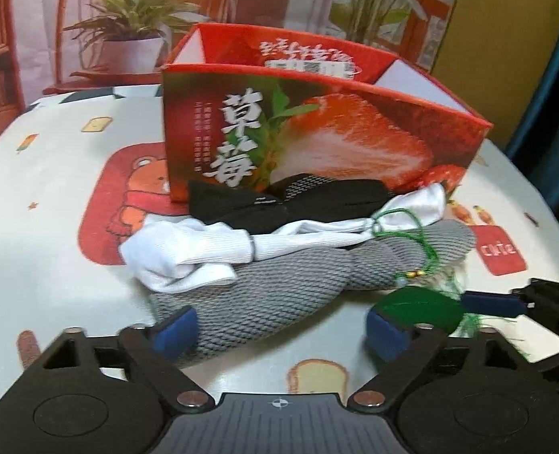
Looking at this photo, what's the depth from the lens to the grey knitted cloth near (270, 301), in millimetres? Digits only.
178
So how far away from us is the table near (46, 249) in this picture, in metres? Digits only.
0.202
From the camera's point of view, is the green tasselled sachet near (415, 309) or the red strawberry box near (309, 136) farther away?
red strawberry box
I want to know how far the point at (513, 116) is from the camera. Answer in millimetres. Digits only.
609
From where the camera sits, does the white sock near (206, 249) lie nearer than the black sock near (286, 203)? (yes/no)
Yes.
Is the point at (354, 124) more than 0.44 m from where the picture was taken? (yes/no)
No.
